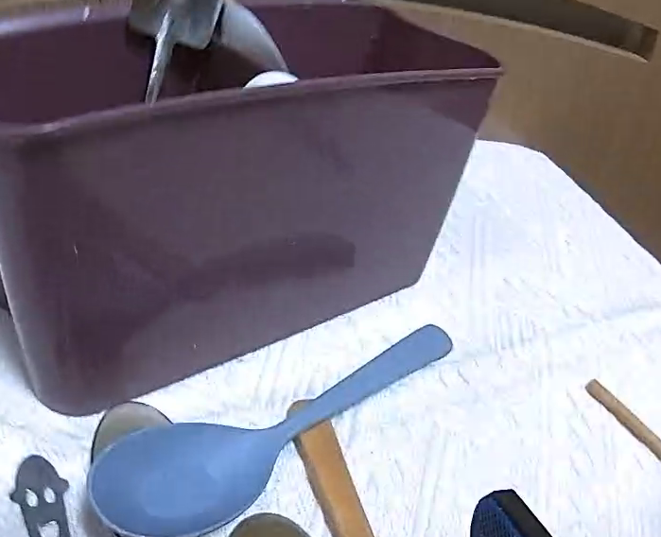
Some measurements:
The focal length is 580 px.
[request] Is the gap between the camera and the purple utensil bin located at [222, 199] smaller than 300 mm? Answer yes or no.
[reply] Yes.
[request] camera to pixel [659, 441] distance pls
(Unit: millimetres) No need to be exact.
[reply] 217
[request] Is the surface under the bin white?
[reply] Yes, it's white.
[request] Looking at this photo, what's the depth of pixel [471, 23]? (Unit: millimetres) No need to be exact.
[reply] 343
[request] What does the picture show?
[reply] A purple bin with a few items inside stands on a white textured cloth, with a blue spoon and other utensils lying in front of it.
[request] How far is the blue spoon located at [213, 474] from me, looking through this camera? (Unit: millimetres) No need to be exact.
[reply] 154
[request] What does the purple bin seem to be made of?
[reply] It seems to be made of plastic.
